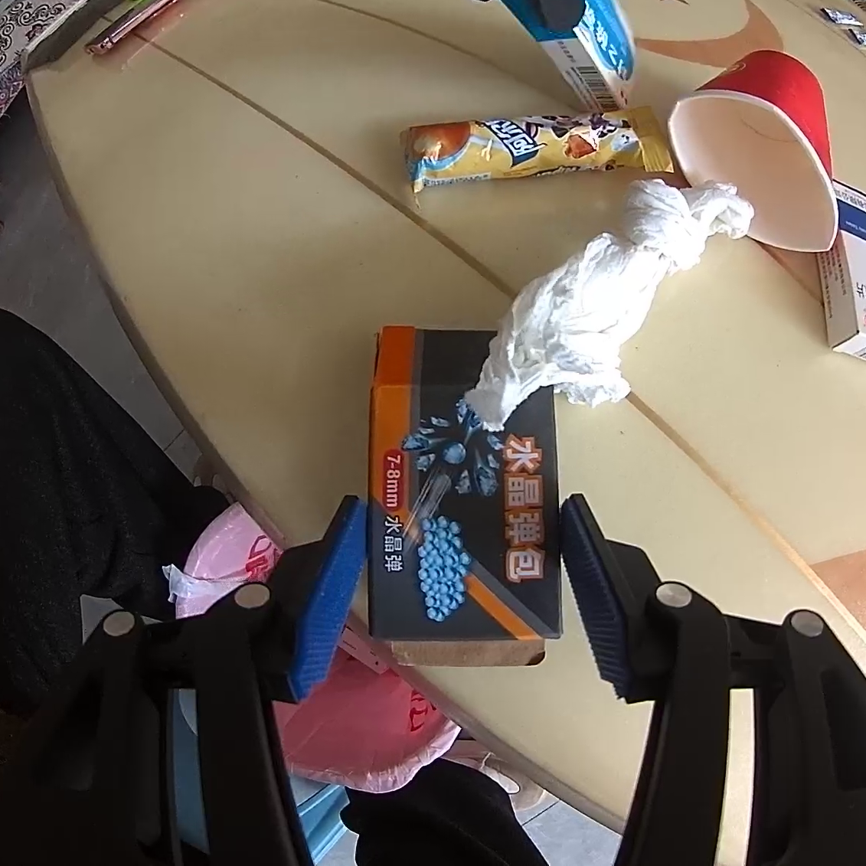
**Question:** In the wrist camera image, does the dark box at <462, 498> need to be moved right or left to be at the red cup?
**Answer:** Right

**Question:** Work out the camera-relative left/right, up/down and forward/back move that takes the red cup at <756, 131> to the spot where the twisted tissue at <564, 331> is.
**Answer:** Left: 126 mm, then down: 119 mm, then back: 61 mm

**Question:** The dark box at <462, 498> is where the red cup needs to go. Does it have to move closer to the camera or farther from the camera?
**Answer:** Closer

**Question:** Is the width of the dark box at <462, 498> shorter than 61 mm? (Y/N)
**Answer:** Y

**Question:** How must the twisted tissue at <564, 331> translate in the camera frame (left/right, up/down, forward/back) to arrive where the yellow wrapper at <628, 138> is?
**Answer:** Right: 38 mm, then up: 83 mm, then forward: 36 mm

**Question:** with the red cup as reference, is the dark box at <462, 498> up or down in the image
**Answer:** Down

